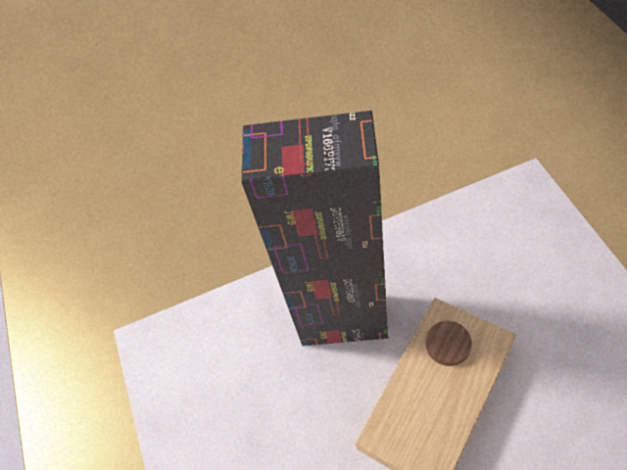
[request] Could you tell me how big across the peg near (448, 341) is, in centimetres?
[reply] roughly 3.1 cm
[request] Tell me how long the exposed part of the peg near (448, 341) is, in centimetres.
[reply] roughly 0.7 cm
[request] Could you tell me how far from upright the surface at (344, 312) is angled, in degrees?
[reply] roughly 0°
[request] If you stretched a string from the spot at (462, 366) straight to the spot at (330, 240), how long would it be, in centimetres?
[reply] roughly 15.2 cm
